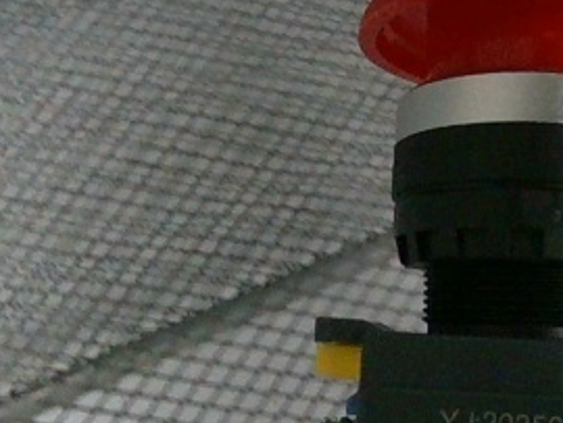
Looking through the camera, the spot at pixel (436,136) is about 80 mm away.
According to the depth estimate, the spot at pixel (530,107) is 76 mm from the camera.
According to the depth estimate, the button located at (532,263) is 76 mm from the camera.
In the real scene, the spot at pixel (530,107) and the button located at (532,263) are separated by 15 mm, point to point.
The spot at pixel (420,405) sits 75 mm from the camera.
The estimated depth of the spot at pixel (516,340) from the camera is 74 mm.
